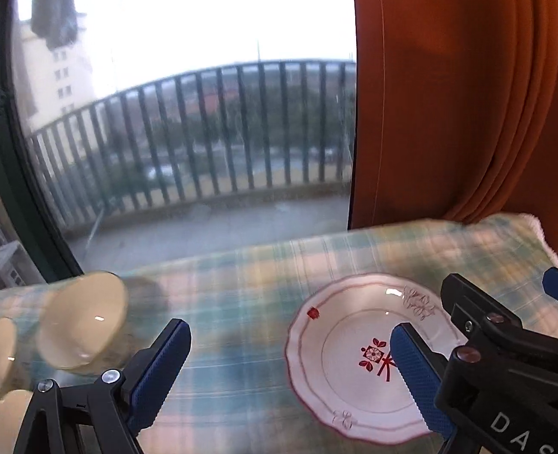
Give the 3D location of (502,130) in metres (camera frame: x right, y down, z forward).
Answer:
(0.279, -0.131, 0.229)

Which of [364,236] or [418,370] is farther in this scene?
[364,236]

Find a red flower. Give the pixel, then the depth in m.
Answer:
(373, 354), 0.220 m

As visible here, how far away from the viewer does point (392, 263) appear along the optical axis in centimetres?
32.0

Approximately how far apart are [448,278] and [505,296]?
0.903 feet

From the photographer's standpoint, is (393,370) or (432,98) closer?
(393,370)

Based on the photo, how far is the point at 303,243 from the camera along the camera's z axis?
348 millimetres

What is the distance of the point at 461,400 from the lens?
0.161ft

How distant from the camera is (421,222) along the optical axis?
0.362 meters

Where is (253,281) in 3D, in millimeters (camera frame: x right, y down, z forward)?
(-31, 65, 312)

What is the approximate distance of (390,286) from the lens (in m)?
0.259

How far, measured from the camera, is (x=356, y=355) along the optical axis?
0.223 metres

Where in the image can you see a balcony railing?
(200,138)

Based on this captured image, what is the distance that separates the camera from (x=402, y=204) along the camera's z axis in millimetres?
372

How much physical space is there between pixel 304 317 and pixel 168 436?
0.567 feet

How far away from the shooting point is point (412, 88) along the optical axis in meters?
0.269

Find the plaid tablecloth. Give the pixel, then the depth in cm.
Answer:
[243, 288], 30.4 cm

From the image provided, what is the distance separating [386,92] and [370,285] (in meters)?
0.238

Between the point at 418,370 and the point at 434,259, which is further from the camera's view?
the point at 434,259

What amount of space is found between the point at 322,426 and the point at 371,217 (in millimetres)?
311
